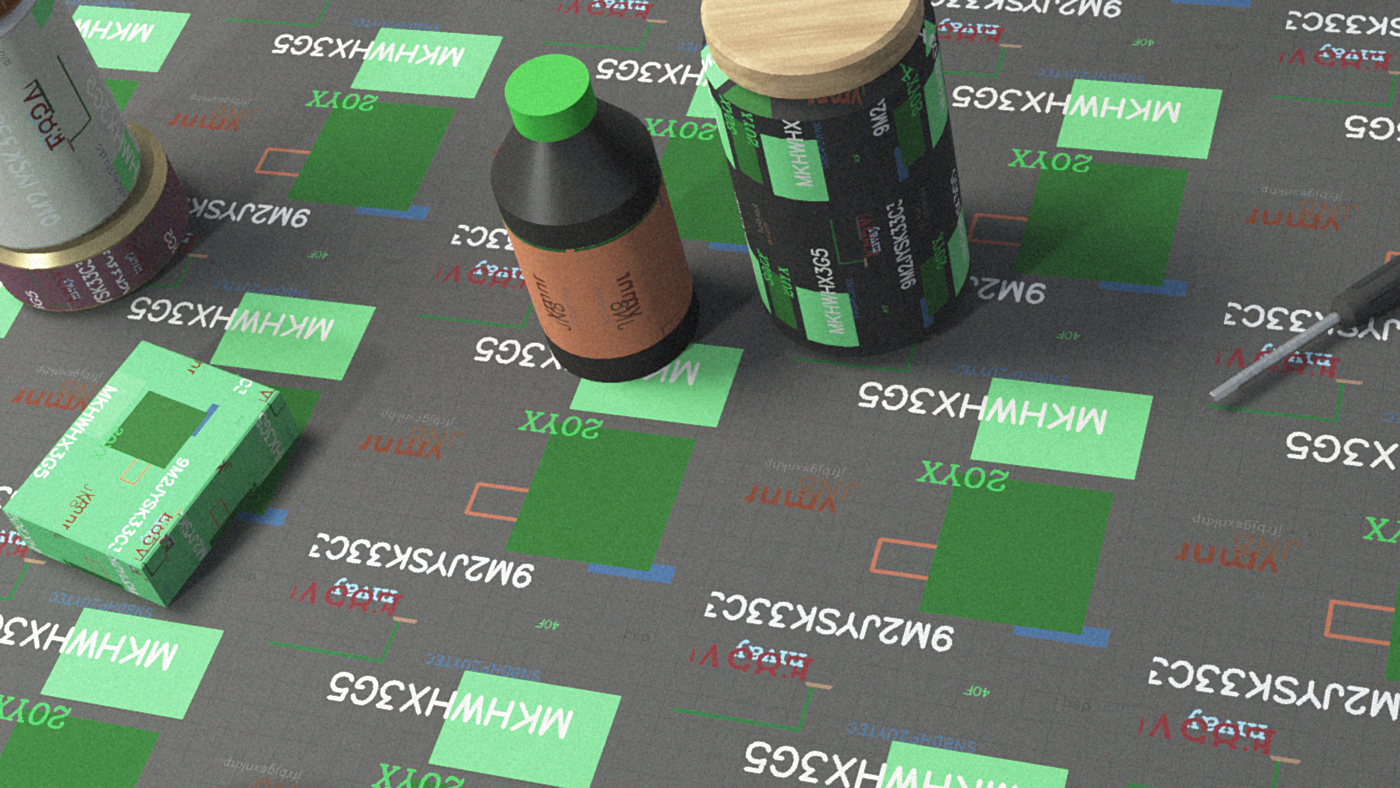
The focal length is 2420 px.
Judging by depth only, is the bottle located at (592, 226) nearer to the viewer than the point at (323, 216)? Answer yes or no. Yes
Judging by depth only, is the point at (354, 51) nearer to the viewer than the point at (241, 616)? Answer yes or no. No
Judging by depth only, is the point at (575, 171) nearer to the viewer than the point at (661, 142)? Answer yes or no. Yes
What's the distance from my viewpoint to the point at (223, 466)? Round it. Tell me briefly. Around 35 inches.
What distance is there between the bottle located at (592, 226) and the point at (323, 216)? Round it. Tell me briefly. Roughly 8 inches in a straight line.
In three-dimensional space, how far apart are the box located at (153, 472) and the point at (354, 51)? Round it. Tell me briefly. About 10 inches.
Does the box located at (153, 472) lie beyond 16 inches of the camera? Answer yes or no. Yes
